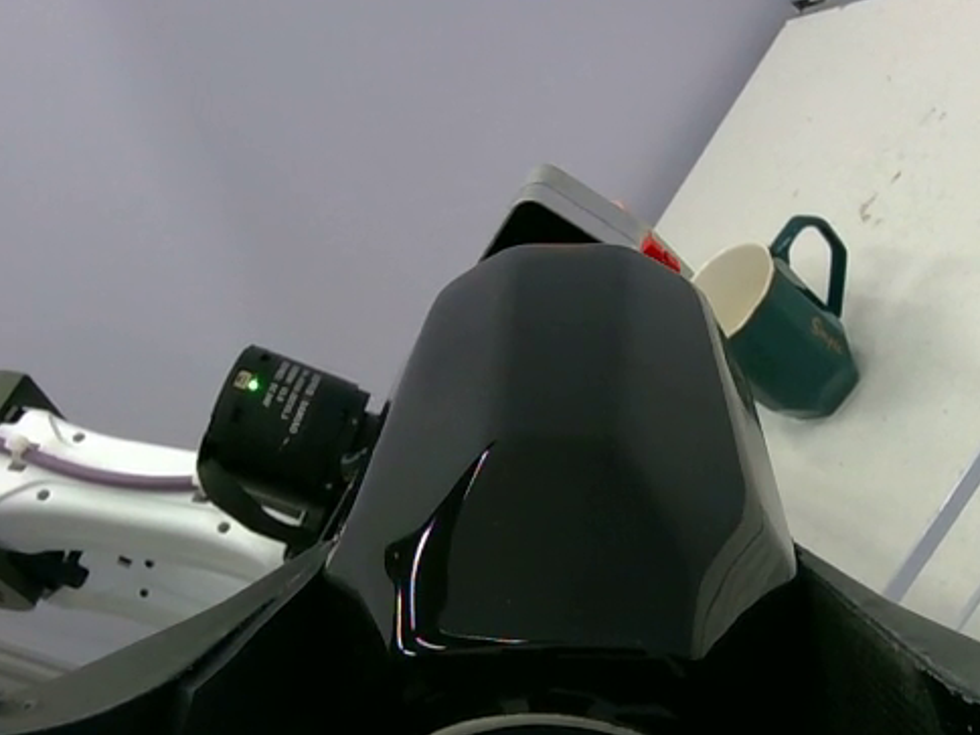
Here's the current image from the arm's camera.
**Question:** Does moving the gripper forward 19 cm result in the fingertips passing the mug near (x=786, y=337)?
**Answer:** No.

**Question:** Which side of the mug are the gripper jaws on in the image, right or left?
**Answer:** left

